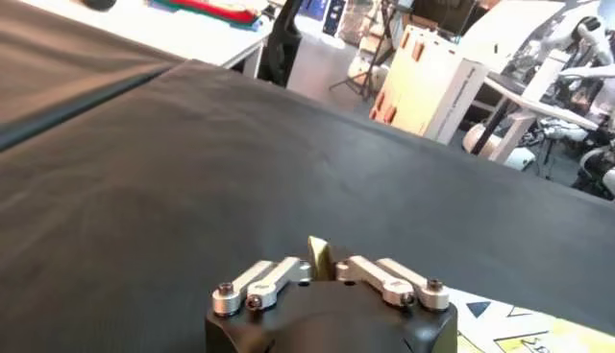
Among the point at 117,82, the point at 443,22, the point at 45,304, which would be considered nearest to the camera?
the point at 45,304

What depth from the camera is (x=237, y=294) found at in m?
0.156

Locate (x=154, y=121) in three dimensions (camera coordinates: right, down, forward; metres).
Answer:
(-0.167, -0.061, 0.341)

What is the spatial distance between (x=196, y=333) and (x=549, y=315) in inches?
11.92

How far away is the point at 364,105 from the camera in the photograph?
318.2 cm

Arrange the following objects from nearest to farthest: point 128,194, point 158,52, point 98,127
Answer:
point 128,194
point 98,127
point 158,52

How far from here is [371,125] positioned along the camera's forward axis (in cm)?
52.4

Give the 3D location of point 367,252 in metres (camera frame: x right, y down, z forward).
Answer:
(0.052, 0.066, 0.278)

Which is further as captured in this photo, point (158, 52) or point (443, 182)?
point (158, 52)

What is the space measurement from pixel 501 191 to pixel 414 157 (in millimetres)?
138

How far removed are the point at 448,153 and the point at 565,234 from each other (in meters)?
0.192

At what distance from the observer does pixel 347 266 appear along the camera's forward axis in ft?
0.655

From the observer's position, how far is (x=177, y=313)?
184mm

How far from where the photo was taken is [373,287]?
17.3 centimetres

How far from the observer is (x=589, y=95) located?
393.3 cm

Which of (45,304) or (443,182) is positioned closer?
(45,304)

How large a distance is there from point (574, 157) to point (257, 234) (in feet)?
15.882

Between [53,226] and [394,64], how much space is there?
1.716m

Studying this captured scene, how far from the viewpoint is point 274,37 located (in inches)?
66.04

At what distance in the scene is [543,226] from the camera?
41.8 centimetres

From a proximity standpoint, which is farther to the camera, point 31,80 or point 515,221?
point 515,221

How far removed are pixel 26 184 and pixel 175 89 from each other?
0.229 metres

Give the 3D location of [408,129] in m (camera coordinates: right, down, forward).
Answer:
(0.430, -0.208, 1.344)
